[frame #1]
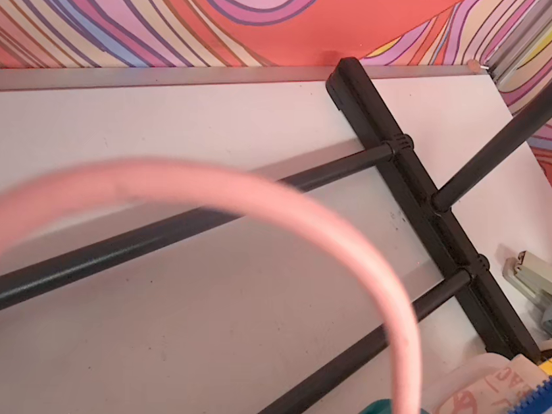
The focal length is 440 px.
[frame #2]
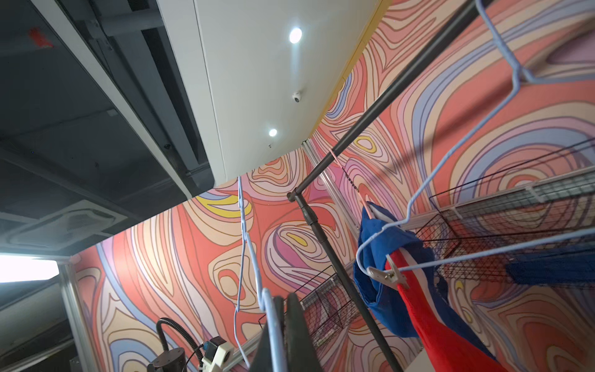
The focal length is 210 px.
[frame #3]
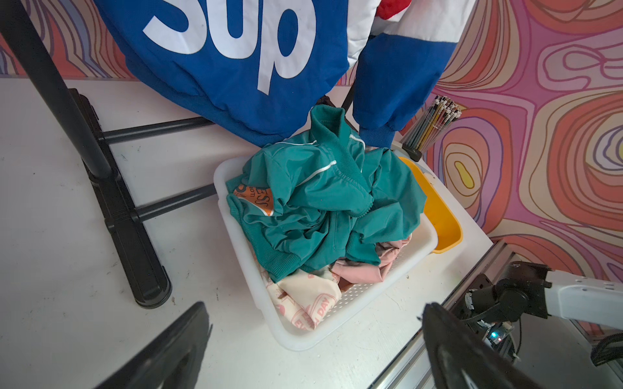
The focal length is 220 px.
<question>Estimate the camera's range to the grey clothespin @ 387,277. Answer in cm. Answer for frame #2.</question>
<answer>22.2</answer>
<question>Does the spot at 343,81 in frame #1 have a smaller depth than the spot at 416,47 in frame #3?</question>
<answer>No</answer>
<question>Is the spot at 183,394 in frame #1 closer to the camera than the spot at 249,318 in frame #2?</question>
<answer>Yes</answer>
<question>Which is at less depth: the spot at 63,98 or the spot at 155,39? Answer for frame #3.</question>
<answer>spot at 63,98</answer>
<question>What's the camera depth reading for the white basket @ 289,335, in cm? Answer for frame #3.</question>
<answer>23.7</answer>
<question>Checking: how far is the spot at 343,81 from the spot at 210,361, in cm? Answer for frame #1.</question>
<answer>31.9</answer>
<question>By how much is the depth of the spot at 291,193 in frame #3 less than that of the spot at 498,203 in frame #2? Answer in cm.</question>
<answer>14.6</answer>
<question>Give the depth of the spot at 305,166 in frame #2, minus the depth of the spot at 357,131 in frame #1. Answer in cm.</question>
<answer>50.4</answer>
